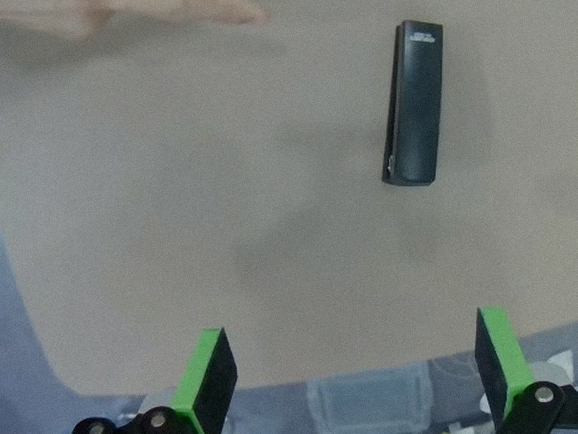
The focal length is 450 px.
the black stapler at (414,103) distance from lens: 27.9 cm.
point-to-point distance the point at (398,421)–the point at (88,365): 126.0 cm.
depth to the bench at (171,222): 36.9 cm.
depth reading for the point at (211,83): 33.8 cm.
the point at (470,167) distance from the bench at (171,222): 24.8 cm.
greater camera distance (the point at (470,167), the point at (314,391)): The point at (314,391).
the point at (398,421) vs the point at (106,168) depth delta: 102.8 cm.
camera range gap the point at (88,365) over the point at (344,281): 6.1 cm.
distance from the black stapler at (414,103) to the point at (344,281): 15.5 cm.
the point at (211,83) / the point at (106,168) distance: 12.0 cm.
